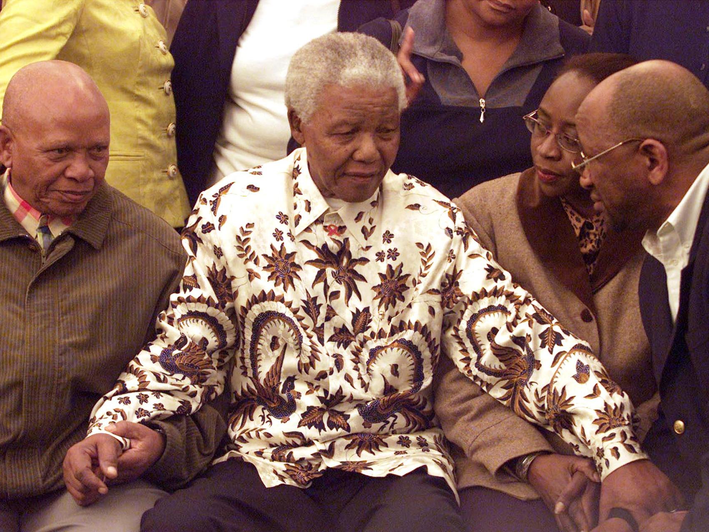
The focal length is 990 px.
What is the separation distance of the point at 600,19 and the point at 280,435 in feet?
5.66

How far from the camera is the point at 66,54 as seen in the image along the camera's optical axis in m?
3.24

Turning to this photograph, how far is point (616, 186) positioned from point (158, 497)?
146 cm

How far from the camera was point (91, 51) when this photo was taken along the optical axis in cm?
326

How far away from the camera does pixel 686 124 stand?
2.37m

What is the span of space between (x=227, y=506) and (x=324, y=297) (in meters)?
0.61

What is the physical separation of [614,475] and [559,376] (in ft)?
0.98

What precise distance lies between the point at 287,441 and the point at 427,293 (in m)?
0.56

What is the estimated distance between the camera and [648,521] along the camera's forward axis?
2419mm

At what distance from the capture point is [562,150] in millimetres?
2786

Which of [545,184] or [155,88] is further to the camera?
[155,88]

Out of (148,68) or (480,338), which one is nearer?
(480,338)

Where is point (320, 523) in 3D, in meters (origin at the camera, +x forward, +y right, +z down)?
(2.65, -0.09, 0.69)

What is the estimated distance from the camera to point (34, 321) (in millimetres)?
2656

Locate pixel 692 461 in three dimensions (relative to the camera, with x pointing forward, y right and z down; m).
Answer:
(2.46, 0.84, 0.48)

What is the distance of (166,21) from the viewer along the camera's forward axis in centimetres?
377

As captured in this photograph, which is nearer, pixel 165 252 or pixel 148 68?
pixel 165 252

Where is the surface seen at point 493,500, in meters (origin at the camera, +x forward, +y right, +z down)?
(2.68, 0.37, 0.63)

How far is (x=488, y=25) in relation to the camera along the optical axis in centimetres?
330

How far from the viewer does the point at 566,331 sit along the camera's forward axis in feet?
9.05

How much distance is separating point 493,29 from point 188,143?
3.92 feet
